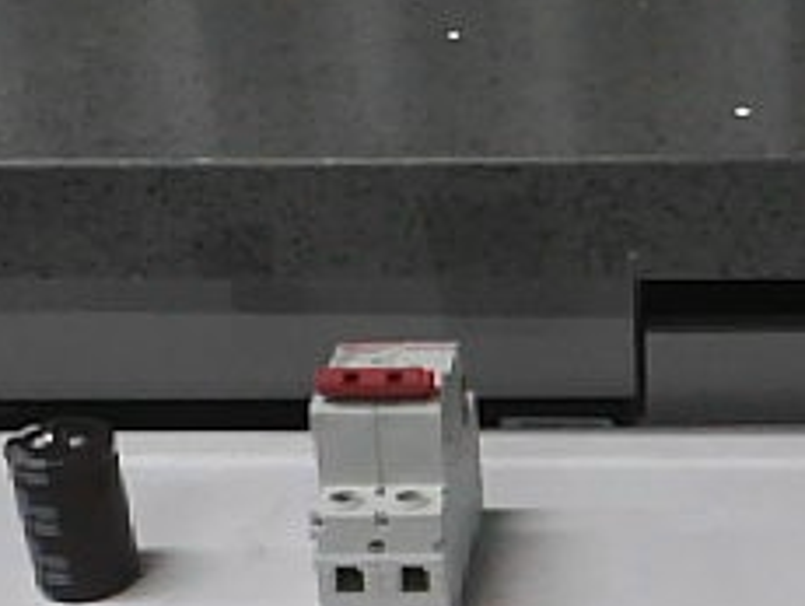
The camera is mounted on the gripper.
**Question:** What's the biggest dimension of the dark cylinder? Answer in mm. A rough figure will do.
**Answer:** 53mm.

**Question:** How wide is the dark cylinder, for grasping purposes? Answer in mm. A rough figure will do.
**Answer:** 27mm.

**Question:** Tell me the distance from the viewpoint to the dark cylinder. Answer in mm. A rough figure will do.
**Answer:** 475mm.

